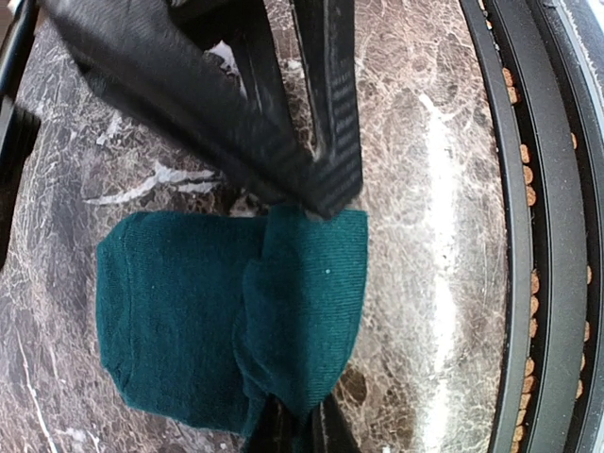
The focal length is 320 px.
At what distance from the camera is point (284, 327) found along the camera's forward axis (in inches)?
3.20

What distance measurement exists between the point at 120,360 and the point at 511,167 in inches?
6.84

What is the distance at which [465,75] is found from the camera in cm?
11.0

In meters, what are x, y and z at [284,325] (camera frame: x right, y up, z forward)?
(-0.003, -0.025, 0.081)

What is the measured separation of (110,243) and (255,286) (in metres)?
0.074

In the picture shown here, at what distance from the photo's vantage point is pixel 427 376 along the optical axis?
0.327 ft

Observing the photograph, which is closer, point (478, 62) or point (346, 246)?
point (346, 246)

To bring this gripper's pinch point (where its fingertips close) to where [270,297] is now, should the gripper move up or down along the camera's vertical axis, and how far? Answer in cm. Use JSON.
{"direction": "up", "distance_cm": 3.4}

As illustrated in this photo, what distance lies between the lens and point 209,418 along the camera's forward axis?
105mm

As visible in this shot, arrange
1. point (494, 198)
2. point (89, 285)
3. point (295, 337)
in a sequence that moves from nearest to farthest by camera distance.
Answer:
point (295, 337) < point (494, 198) < point (89, 285)

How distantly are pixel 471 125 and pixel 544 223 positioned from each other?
4.8 centimetres

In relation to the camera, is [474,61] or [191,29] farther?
[474,61]

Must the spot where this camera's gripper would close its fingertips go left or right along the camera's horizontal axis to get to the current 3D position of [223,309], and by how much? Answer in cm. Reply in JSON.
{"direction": "left", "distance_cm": 2.7}

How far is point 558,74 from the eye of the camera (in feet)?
0.334

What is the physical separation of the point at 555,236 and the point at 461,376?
0.064m

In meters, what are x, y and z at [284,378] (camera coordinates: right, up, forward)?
(-0.003, -0.040, 0.079)

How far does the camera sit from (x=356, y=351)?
105 mm

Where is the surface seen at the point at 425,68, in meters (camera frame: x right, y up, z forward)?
(0.053, 0.065, 0.113)

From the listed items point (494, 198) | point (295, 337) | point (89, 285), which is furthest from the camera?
point (89, 285)

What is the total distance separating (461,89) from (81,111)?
18.6cm

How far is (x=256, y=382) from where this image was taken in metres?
0.088

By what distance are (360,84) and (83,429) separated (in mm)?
210

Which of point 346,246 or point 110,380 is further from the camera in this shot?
point 110,380

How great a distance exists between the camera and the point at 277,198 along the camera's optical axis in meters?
0.076

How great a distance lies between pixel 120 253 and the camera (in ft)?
0.382

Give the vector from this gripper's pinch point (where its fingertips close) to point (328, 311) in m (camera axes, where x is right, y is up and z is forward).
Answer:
(0.007, 0.030, -0.008)

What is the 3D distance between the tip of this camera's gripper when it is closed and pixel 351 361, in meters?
0.024
